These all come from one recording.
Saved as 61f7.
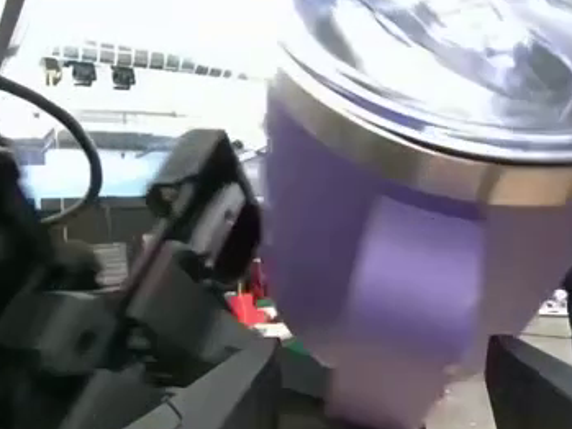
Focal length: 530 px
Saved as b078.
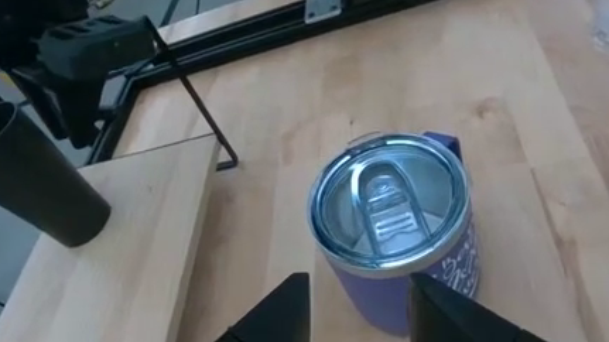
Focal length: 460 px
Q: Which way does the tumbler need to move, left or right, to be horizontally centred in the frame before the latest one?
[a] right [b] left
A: b
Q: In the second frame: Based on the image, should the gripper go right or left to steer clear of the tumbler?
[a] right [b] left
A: a
